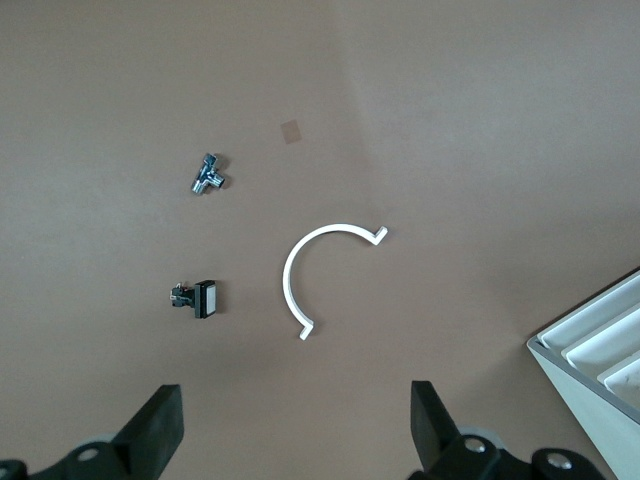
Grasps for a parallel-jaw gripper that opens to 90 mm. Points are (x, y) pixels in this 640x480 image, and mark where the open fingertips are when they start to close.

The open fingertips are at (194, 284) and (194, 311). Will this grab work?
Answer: No

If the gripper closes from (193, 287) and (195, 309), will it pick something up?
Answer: No

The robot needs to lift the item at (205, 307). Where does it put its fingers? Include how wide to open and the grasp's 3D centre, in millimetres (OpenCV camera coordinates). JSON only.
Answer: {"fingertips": [[193, 275], [195, 320]], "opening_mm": 68, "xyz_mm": [-189, 79, 569]}

